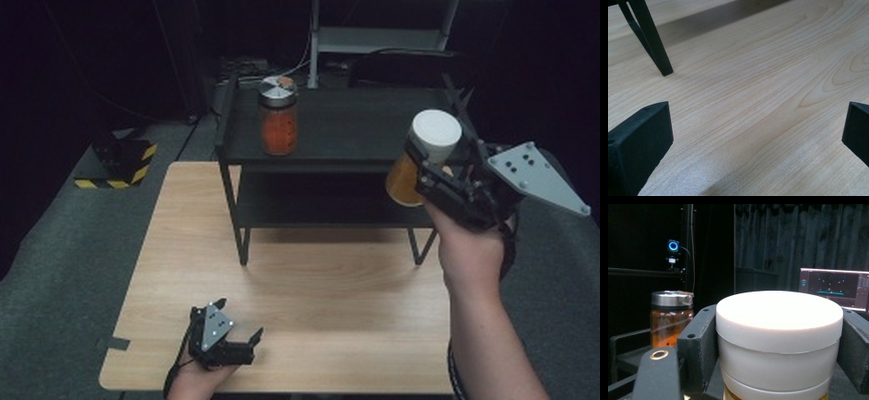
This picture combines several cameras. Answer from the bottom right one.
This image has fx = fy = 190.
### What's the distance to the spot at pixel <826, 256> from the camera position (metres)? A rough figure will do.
Somewhere near 2.06 m.

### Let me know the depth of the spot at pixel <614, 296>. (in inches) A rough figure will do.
About 46 in from the camera.

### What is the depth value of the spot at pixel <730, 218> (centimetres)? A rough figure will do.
Approximately 138 cm.

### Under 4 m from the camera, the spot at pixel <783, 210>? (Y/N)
Y

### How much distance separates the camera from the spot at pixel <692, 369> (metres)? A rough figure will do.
Somewhere near 0.07 m.

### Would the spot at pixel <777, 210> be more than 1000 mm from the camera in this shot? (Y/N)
Y

